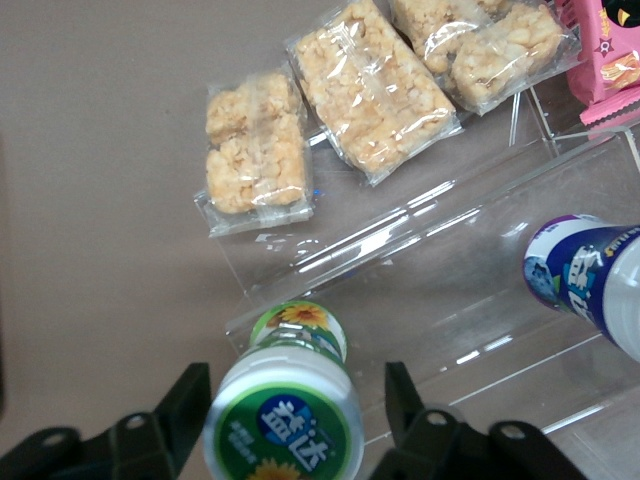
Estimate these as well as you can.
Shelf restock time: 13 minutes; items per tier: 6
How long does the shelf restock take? The shelf restock takes 13 minutes.
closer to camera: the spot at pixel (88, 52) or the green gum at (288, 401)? the green gum at (288, 401)
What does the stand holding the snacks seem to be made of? It seems to be made of clear plastic or acrylic.
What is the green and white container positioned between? It is between the two black gripper fingers.
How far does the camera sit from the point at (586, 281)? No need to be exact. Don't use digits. one hundred fifty millimetres
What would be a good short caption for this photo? Gripper reaching for snacks on a clear stand
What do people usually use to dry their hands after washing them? A towel
